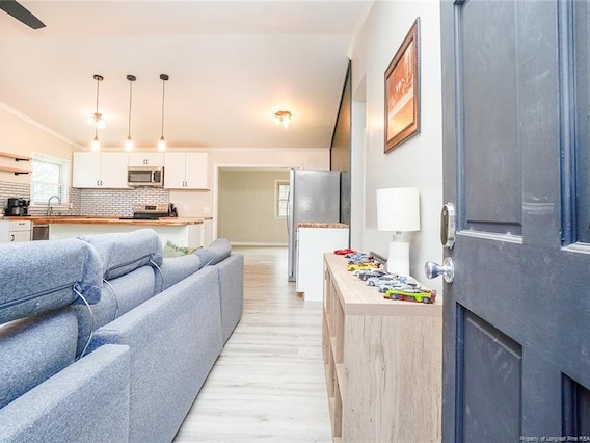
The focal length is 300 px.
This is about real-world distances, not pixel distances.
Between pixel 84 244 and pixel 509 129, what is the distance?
1.03 metres

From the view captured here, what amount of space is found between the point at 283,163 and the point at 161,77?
288 cm

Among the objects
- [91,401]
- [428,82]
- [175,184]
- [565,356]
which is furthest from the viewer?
[175,184]

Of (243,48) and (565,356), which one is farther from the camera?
(243,48)

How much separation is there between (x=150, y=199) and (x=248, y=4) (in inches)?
184

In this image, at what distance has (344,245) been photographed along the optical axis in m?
3.65

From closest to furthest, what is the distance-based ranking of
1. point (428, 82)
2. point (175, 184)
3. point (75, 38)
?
point (428, 82)
point (75, 38)
point (175, 184)

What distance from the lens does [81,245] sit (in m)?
0.80

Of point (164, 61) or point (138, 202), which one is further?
point (138, 202)

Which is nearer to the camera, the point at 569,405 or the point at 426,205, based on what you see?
the point at 569,405

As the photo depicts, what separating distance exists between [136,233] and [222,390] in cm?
105

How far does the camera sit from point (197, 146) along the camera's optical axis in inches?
251

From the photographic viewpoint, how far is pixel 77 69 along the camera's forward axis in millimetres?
4162

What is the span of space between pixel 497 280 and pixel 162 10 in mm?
3519

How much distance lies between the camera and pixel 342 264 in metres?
1.82

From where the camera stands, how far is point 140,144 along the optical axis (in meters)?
6.32

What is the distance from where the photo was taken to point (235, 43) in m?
3.57

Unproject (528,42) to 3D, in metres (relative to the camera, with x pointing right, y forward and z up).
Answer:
(0.39, 0.49, 0.30)

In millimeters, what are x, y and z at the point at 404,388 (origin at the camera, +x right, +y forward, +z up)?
(371, 1004, -564)

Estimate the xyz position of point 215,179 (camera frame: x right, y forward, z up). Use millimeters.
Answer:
(-1694, 6408, 898)

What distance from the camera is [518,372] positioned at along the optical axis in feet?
1.70

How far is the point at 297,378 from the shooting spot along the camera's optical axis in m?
1.90

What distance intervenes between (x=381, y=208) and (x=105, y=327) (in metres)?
1.19
